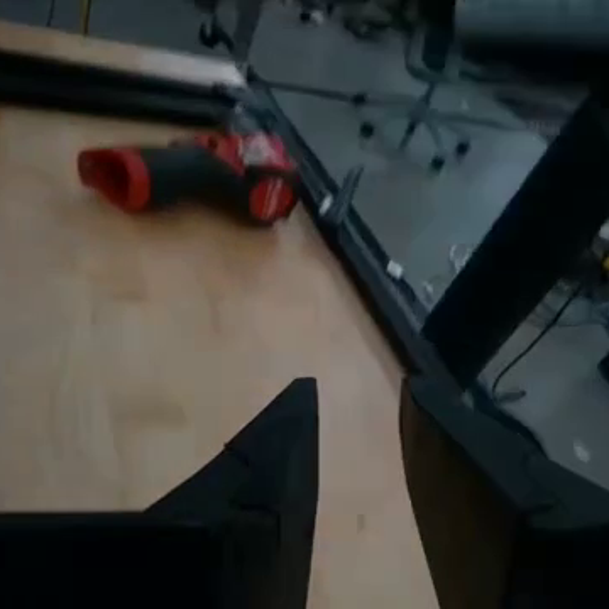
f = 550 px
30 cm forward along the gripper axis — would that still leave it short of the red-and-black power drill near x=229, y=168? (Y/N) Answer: Y
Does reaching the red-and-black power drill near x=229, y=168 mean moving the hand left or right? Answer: I'm going with left.
